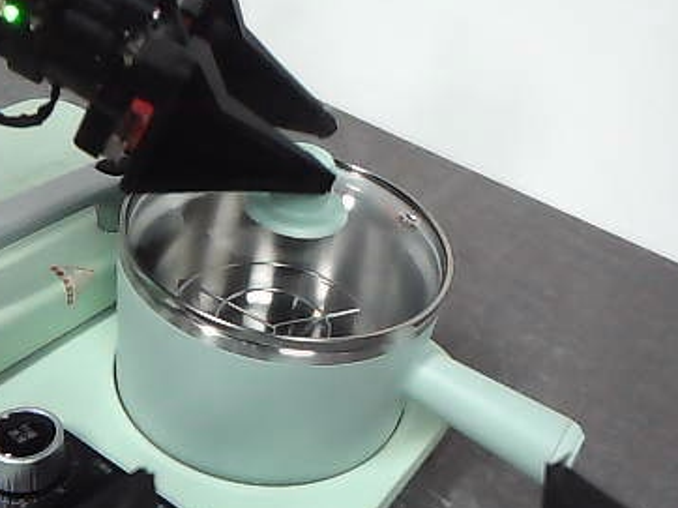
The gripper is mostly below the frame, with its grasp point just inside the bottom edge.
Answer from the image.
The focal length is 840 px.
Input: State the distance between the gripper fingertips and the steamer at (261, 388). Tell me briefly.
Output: Approximately 235mm.
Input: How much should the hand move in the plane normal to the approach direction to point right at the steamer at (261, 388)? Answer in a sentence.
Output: It's 37mm left and 95mm down in the gripper's frame.
